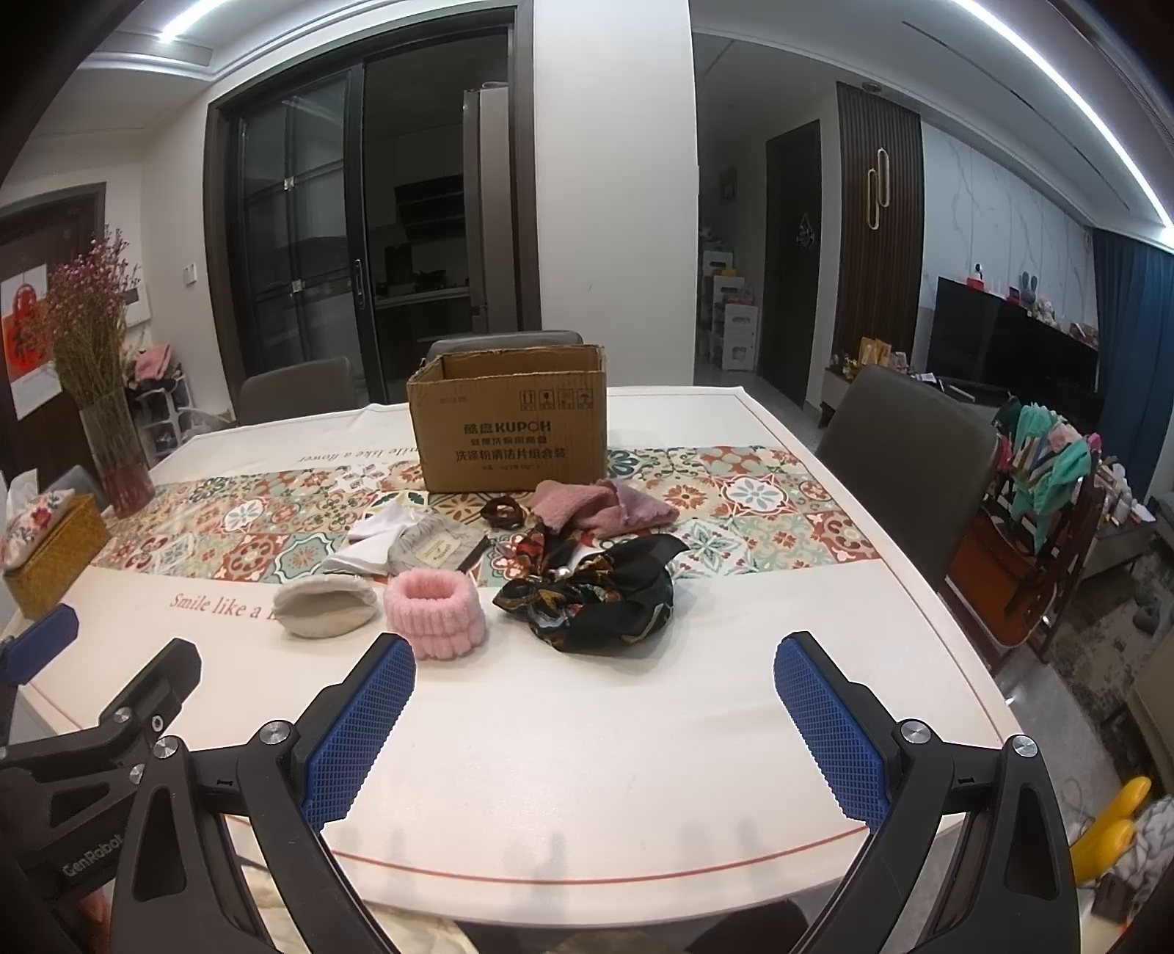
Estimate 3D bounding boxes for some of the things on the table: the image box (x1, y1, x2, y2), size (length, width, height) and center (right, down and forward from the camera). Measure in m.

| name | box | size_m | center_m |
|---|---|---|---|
| black patterned scarf | [494, 524, 688, 652] | [0.167, 0.112, 0.055] | [-0.006, 0.089, 0.377] |

